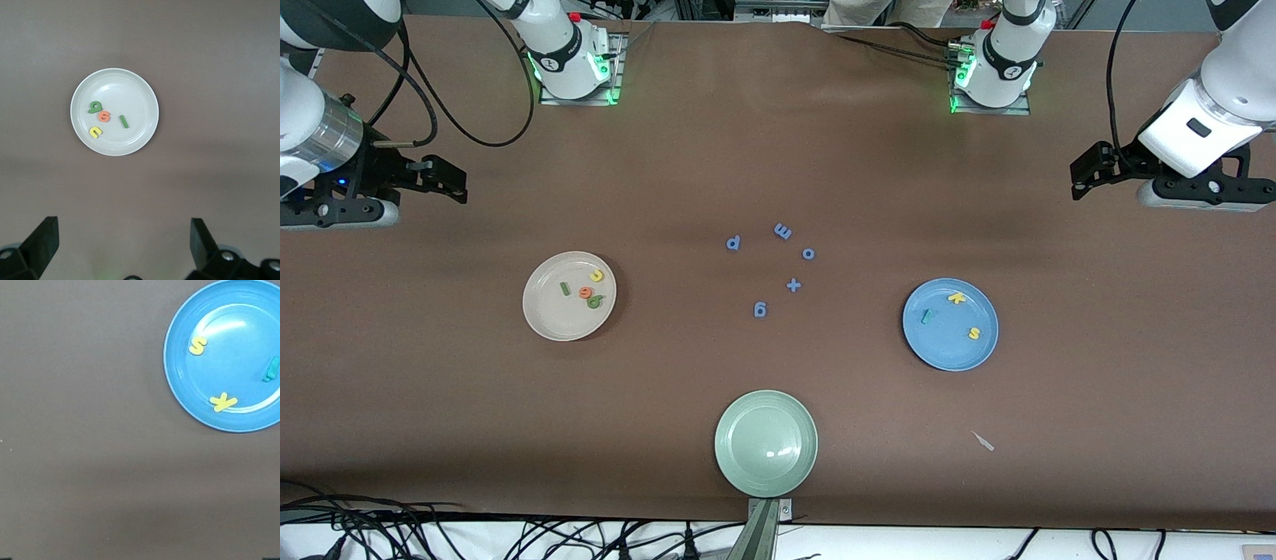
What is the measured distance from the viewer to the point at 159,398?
0.567 metres

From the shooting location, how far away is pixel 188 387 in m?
0.548

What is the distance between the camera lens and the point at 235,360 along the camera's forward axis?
1.794ft

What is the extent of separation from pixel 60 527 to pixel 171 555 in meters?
0.160

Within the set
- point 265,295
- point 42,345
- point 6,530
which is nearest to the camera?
point 265,295

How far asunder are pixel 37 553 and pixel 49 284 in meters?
0.374

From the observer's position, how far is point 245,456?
0.568m

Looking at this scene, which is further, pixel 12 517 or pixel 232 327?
pixel 12 517

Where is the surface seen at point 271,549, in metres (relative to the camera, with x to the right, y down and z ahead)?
(0.184, 0.182, 0.581)

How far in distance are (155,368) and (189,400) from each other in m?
0.065

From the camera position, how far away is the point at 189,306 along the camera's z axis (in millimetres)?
528

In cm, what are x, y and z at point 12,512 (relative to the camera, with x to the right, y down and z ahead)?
(-17.9, 12.9, 60.4)

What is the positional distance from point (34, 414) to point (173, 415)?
0.626 feet

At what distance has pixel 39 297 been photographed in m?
0.561

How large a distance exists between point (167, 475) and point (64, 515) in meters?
0.156

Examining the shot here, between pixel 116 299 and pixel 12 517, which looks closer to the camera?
pixel 116 299

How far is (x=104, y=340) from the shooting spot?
563mm

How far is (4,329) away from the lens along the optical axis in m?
0.571

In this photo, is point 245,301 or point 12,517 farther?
point 12,517

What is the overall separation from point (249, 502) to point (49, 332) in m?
0.357

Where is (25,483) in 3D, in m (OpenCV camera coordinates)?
(-0.159, 0.089, 0.597)

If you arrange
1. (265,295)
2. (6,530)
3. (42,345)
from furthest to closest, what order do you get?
(6,530), (42,345), (265,295)

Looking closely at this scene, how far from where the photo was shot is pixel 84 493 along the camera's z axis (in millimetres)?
592
